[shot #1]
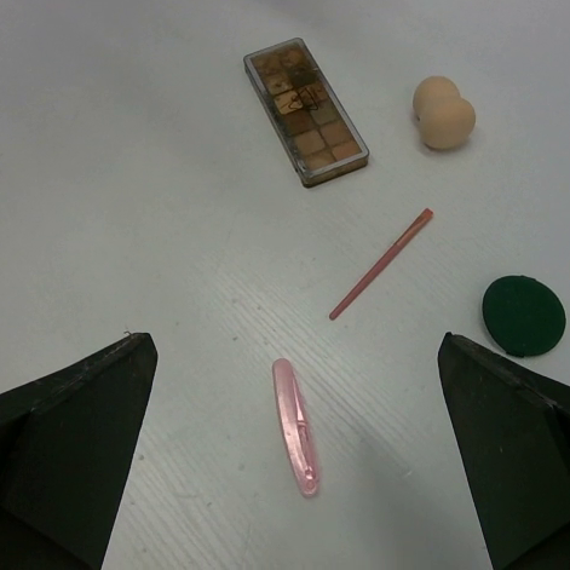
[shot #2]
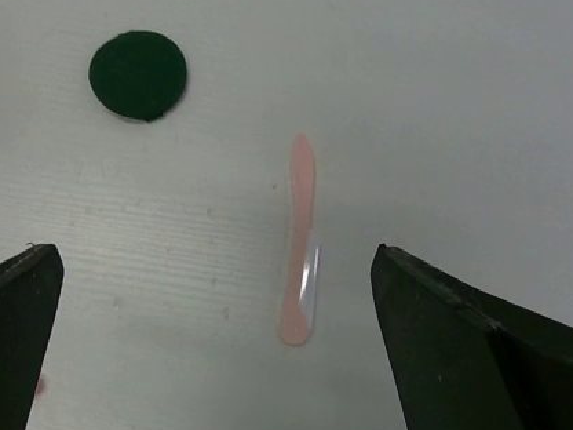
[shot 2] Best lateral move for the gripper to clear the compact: right.
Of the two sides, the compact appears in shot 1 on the right.
